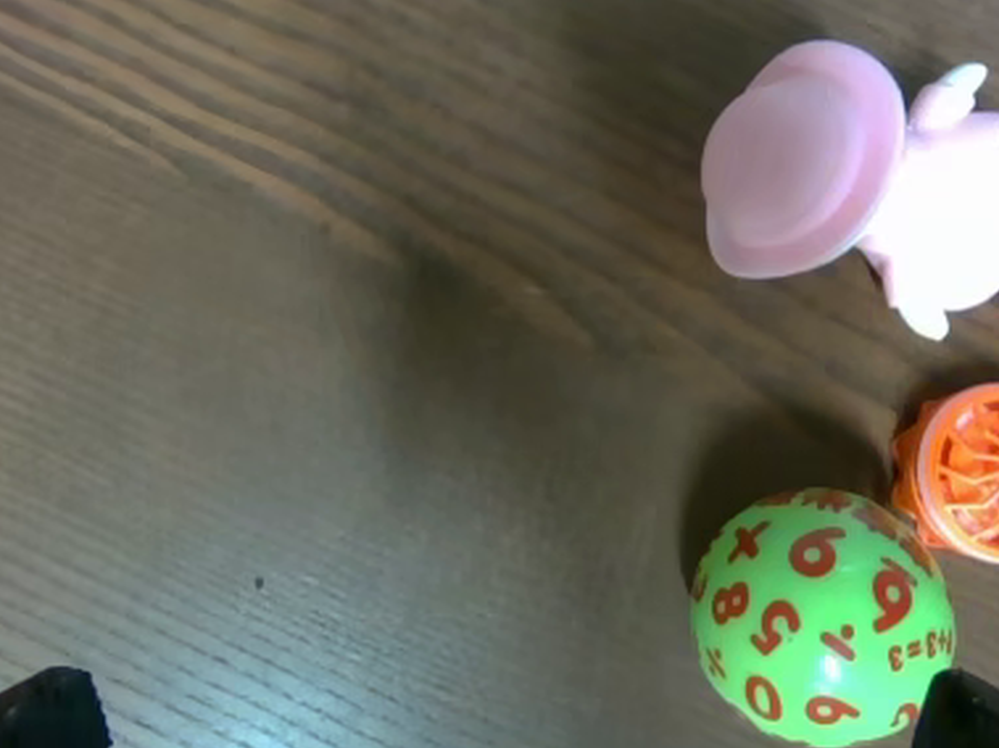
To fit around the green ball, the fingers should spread 2.4 inches.
